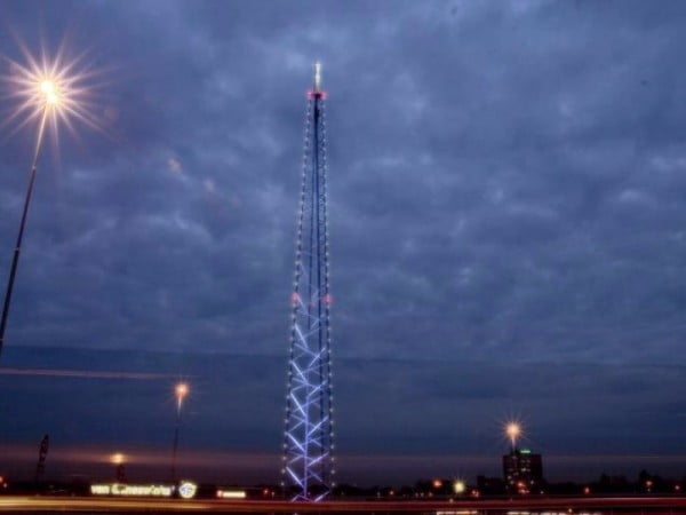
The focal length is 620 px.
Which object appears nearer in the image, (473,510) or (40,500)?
(473,510)

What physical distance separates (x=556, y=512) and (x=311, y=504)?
21647 millimetres

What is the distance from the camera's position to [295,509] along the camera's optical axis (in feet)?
85.2

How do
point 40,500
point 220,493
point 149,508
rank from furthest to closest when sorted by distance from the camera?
point 220,493, point 40,500, point 149,508

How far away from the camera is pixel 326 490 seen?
56531 mm

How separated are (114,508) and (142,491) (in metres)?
47.1

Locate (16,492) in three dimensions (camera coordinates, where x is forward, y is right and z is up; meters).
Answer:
(77.12, -40.70, -29.30)

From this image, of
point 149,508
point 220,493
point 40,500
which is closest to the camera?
point 149,508

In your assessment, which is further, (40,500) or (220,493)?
(220,493)

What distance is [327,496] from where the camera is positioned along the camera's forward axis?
191 feet

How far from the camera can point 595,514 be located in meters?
44.7

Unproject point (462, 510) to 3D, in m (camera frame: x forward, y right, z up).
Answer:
(32.47, 6.27, -13.29)

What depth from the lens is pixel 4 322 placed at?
22.8 metres

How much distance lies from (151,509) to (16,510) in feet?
20.2

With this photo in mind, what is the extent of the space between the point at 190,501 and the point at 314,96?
3786 cm

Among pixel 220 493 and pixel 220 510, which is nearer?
pixel 220 510

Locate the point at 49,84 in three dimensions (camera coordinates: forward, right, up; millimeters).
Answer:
(25609, -12143, 7172)

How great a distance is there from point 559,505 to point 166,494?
1869 inches

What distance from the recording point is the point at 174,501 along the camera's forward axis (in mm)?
46500

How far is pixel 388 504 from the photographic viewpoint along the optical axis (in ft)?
107

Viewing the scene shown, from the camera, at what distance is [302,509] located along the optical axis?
84.1 ft

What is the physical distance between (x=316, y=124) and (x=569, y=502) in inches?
1600

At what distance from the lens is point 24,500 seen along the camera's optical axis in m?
43.4
